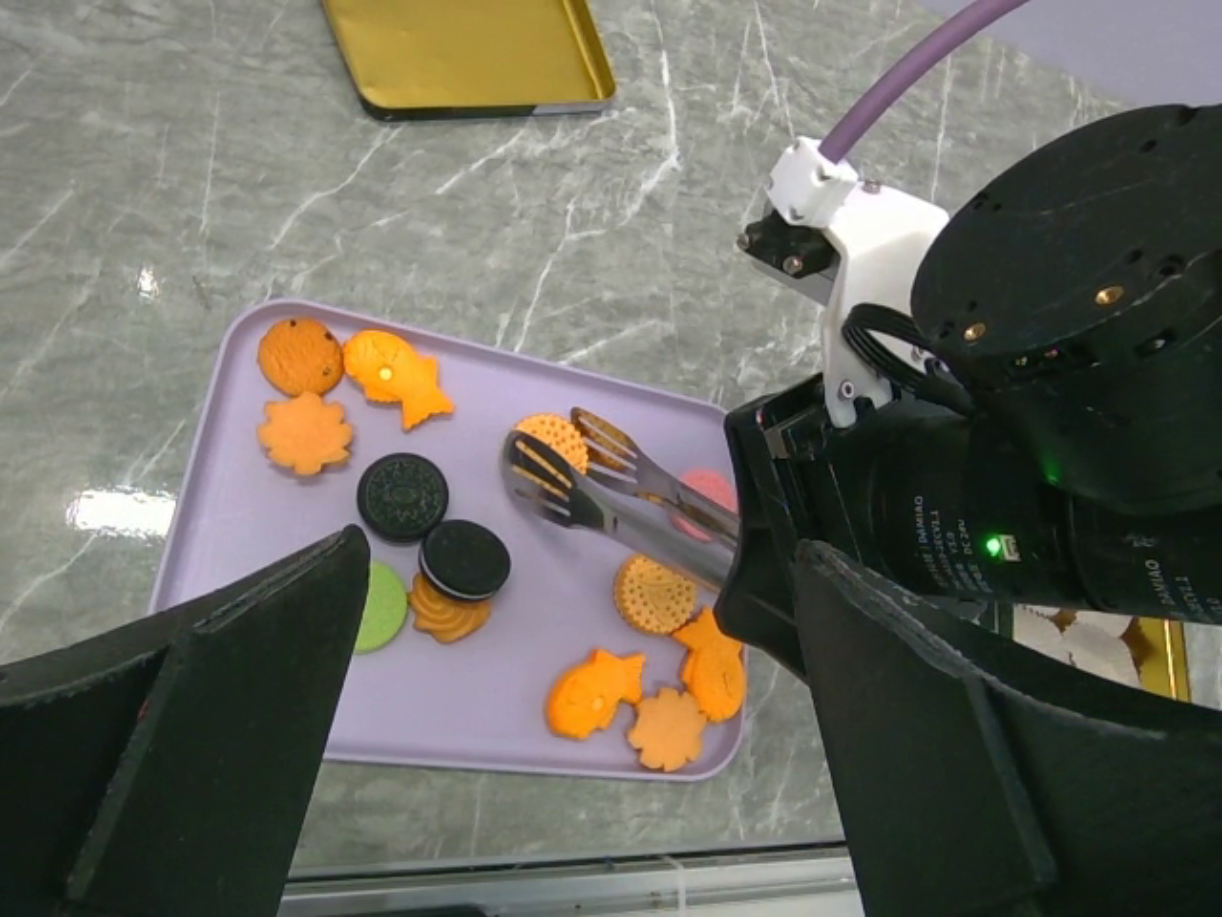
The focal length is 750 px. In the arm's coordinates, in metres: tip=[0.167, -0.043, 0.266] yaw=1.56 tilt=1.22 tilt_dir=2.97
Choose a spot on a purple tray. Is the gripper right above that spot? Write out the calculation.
Purple tray: pixel (461, 705)
Where the gripper would land: (395, 639)
Error right in the image ≈ 0.035 m
Error up in the image ≈ -0.032 m
Image right, in the arm's axes = (cos(yaw), sin(yaw)) = (cos(1.56), sin(1.56)) = (0.011, 1.000)
Image up, in the arm's axes = (-sin(yaw), cos(yaw)) = (-1.000, 0.011)
Move = error right · image right + error up · image up = 0.035 · (0.011, 1.000) + (-0.032) · (-1.000, 0.011) = (0.032, 0.035) m
New position = tip + move = (0.167, -0.043) + (0.032, 0.035) = (0.199, -0.008) m
Length of the move = √(0.032² + 0.035²) = 0.047 m
Lined up (within 0.02 m)? 0.047 ≥ 0.02, so no
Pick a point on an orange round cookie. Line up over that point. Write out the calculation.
Orange round cookie: pixel (655, 597)
Where the gripper would land: (395, 639)
Error right in the image ≈ 0.139 m
Error up in the image ≈ 0.028 m
Image right, in the arm's axes = (cos(yaw), sin(yaw)) = (cos(1.56), sin(1.56)) = (0.011, 1.000)
Image up, in the arm's axes = (-sin(yaw), cos(yaw)) = (-1.000, 0.011)
Move = error right · image right + error up · image up = 0.139 · (0.011, 1.000) + 0.028 · (-1.000, 0.011) = (-0.026, 0.139) m
New position = tip + move = (0.167, -0.043) + (-0.026, 0.139) = (0.141, 0.096) m
Length of the move = √((-0.026)² + 0.139²) = 0.141 m
Already lined up (within 0.02 m)? 0.141 ≥ 0.02, so no
